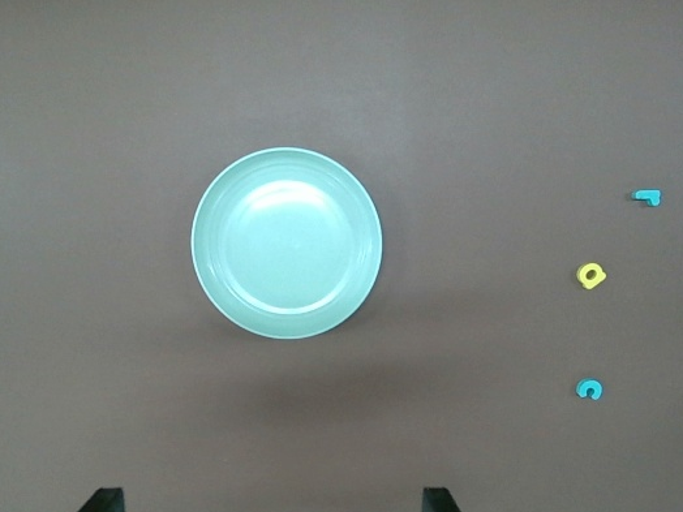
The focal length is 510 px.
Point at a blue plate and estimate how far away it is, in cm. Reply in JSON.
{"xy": [286, 227], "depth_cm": 53.5}
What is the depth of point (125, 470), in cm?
60.1
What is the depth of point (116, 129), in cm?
52.9
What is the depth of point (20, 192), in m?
0.544
